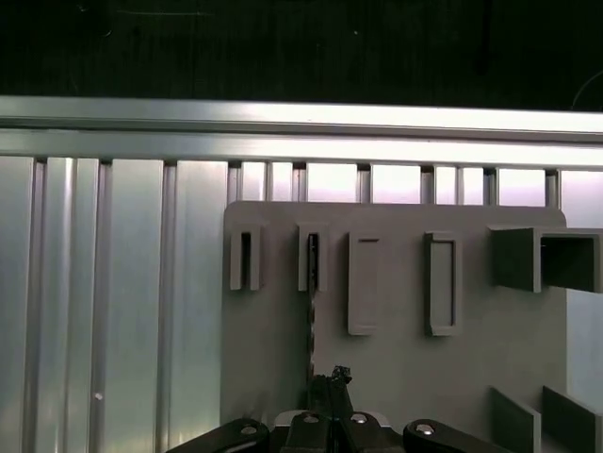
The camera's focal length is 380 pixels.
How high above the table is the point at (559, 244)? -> 0.021 m
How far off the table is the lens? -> 0.228 m
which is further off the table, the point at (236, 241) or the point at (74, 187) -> the point at (236, 241)
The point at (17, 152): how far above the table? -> 0.000 m
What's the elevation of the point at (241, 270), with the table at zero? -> 0.027 m
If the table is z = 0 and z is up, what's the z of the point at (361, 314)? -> 0.017 m
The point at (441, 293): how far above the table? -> 0.016 m
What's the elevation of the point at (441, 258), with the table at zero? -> 0.016 m
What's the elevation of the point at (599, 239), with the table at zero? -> 0.044 m
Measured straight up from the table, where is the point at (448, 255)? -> 0.016 m
